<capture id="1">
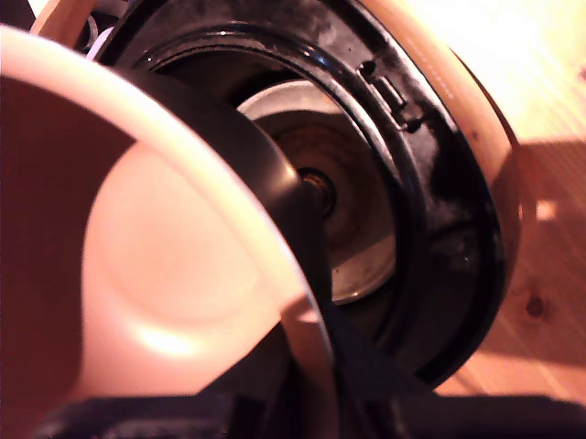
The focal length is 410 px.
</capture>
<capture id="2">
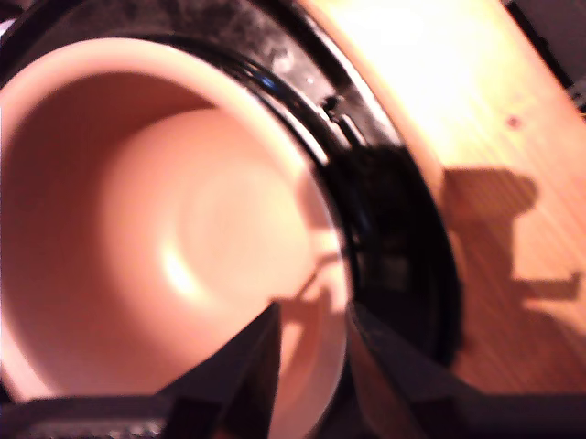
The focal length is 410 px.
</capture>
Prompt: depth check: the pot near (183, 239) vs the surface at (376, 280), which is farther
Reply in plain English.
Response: The more distant is the pot near (183, 239).

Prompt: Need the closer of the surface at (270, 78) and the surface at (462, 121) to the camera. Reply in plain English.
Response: the surface at (270, 78)

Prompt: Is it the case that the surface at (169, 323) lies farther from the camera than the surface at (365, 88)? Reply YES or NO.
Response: YES

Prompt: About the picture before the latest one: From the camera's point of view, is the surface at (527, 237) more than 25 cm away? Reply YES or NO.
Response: YES

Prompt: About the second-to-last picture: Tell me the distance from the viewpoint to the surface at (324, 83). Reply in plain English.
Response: Roughly 16.5 cm from the viewpoint.

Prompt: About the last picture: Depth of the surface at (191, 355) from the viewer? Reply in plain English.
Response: The depth is 23.1 cm.

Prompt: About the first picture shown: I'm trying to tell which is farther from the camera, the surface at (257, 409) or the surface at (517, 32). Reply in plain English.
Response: The surface at (517, 32) lies farther out.

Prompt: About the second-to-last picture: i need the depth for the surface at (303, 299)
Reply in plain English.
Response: It's 8.8 cm away.

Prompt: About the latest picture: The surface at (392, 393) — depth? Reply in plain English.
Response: Its depth is about 8.4 cm.

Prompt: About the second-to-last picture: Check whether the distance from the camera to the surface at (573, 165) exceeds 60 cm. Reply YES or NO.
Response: NO

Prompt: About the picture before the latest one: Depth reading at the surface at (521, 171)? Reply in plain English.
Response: Close to 30.6 cm.

